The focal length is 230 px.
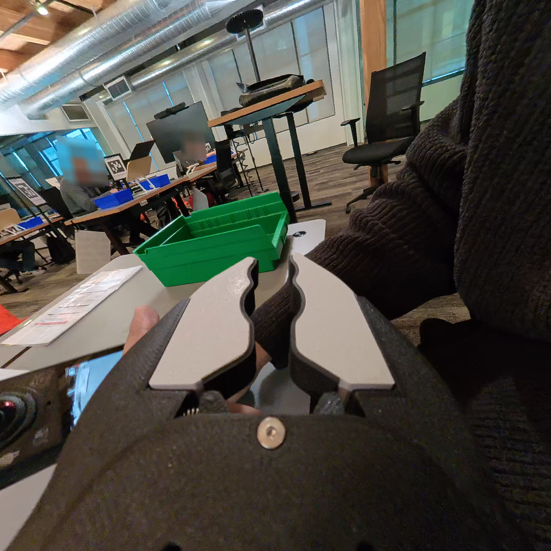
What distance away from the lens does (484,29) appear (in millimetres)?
130

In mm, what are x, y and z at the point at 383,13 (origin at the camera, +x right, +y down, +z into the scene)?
(872, -2117, 1865)

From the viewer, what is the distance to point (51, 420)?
0.344 ft

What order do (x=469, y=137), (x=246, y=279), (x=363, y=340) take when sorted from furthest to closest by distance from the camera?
(x=469, y=137)
(x=246, y=279)
(x=363, y=340)

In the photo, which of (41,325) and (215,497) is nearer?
(215,497)

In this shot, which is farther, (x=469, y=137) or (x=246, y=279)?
(x=469, y=137)

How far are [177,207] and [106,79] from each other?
401.7 cm

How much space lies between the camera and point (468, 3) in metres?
3.830

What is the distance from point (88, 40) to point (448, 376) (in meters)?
6.211

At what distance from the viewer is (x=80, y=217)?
223.9cm

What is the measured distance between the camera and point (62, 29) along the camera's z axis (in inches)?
156.61

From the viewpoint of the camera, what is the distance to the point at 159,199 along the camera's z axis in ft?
8.202

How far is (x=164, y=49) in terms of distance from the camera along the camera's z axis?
4521 mm

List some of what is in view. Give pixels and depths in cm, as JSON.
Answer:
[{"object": "green plastic bin", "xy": [214, 241], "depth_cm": 42.4}, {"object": "grey bench", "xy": [98, 337], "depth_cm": 43.4}, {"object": "black office chair", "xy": [387, 125], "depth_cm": 211.4}, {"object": "printed paper sheet", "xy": [74, 301], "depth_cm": 60.6}, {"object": "raised desk", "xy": [268, 101], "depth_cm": 138.5}, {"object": "dark knitted sleeve", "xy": [417, 238], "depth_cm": 22.5}]

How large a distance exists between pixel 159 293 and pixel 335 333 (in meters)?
0.515

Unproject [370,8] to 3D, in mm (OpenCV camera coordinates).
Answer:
(770, -2155, 1866)

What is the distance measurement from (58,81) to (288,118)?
577.0 cm

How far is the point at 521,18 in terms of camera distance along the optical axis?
0.110m
